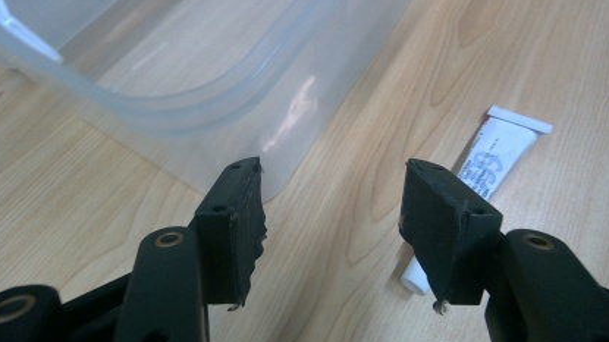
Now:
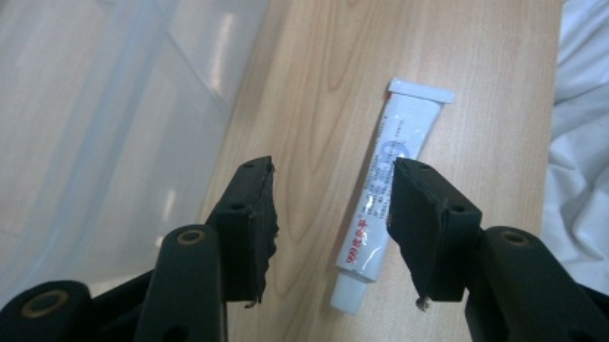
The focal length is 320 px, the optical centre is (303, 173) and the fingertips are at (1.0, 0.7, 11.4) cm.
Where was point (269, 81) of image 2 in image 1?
[379, 86]
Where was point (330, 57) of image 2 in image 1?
[437, 80]
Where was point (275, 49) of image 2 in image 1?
[389, 63]
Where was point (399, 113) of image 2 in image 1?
[495, 133]
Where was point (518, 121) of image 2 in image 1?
out of view
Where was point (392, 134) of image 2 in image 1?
[486, 147]
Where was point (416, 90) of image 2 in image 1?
[514, 117]
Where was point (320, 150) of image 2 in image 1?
[414, 149]
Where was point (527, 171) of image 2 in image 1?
out of view
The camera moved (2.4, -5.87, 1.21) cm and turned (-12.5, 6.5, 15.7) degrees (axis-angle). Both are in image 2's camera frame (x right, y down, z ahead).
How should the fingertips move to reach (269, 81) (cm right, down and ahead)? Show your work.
Same point in image 1: (379, 86)
Lens distortion: small
Without the rotation = (379, 86) rotated by (12.5, -6.5, -15.7) degrees = (309, -6)
Parallax in y = -6 − 81 = -87 px
Pixels from centre = -6 − 173 = -179 px
Depth = (focal length × move down − pixels from centre × move ahead) ÷ parallax = (320 × (-5.87) − (-179) × 1.21) ÷ (-87) = (-1878.4 − (-216.59)) ÷ (-87) = -1661.81 ÷ (-87) = 19.1 cm
Right of the camera = (x − centre x) × depth ÷ focal length = (269 − 303) × 19.1 ÷ 320 = -2.0 cm
Down from the camera = (y − centre y) × depth ÷ focal length = (81 − 173) × 19.1 ÷ 320 = -5.5 cm
Offset = (right, down, depth) − fingertips = (-2.0, -5.5, 19.1) − (1.0, 0.7, 11.4) = (-3.0, -6.2, 7.7) cm
Would the fingertips close on that exact spot? no
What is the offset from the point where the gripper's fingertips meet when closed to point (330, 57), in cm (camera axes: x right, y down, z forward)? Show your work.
Same point in image 1: (437, 80)
Lens distortion: small
Without the rotation = (437, 80) rotated by (12.5, -6.5, -15.7) degrees = (366, -28)
Parallax in y = -28 − 57 = -85 px
Pixels from centre = -28 − 173 = -201 px
Depth = (focal length × move down − pixels from centre × move ahead) ÷ parallax = (320 × (-5.87) − (-201) × 1.21) ÷ (-85) = (-1878.4 − (-243.21)) ÷ (-85) = -1635.19 ÷ (-85) = 19.2 cm
Right of the camera = (x − centre x) × depth ÷ focal length = (330 − 303) × 19.2 ÷ 320 = 1.6 cm
Down from the camera = (y − centre y) × depth ÷ focal length = (57 − 173) × 19.2 ÷ 320 = -7.0 cm
Offset = (right, down, depth) − fingertips = (1.6, -7.0, 19.2) − (1.0, 0.7, 11.4) = (0.6, -7.7, 7.8) cm
Would the fingertips close on that exact spot? no
